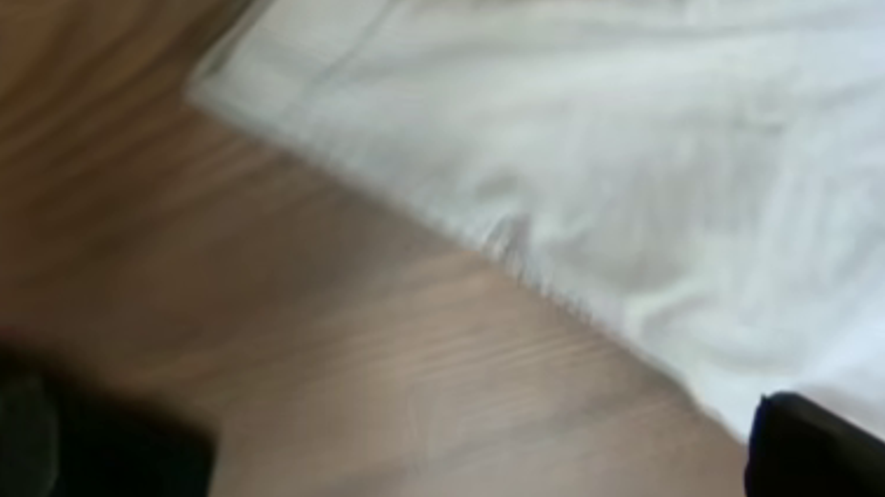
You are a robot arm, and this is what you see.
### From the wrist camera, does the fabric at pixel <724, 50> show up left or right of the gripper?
right

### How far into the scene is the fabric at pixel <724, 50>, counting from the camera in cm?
27.4 cm

